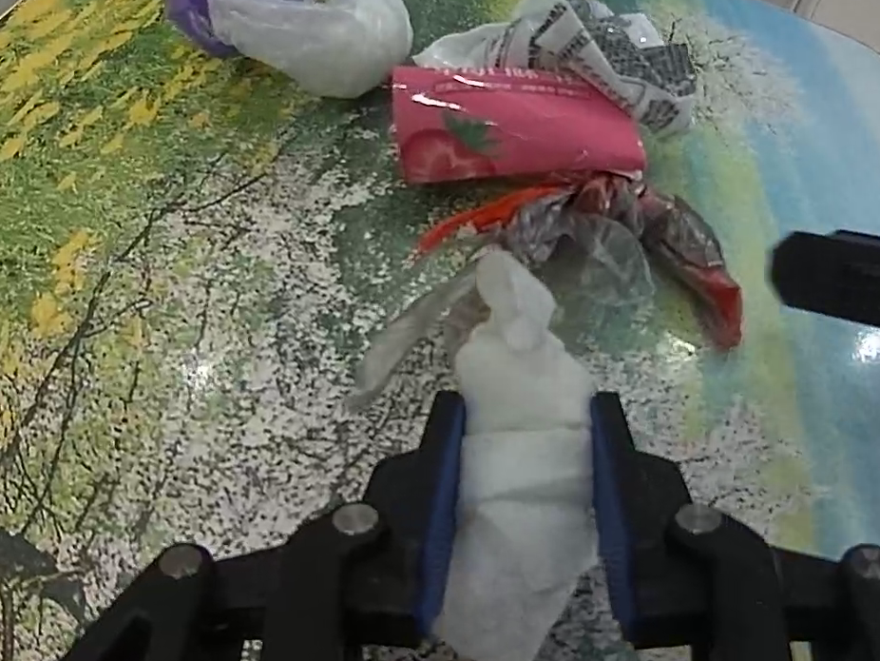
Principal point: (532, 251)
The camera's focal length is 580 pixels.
Find the pink packet in the camera frame (x right, y up, z forward) and report its coordinates in cm. (-1.9, 3.7, 15.8)
in camera coordinates (x right, y up, z forward), what is the position of the white tissue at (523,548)? use cm. (-0.1, -5.2, 9.4)
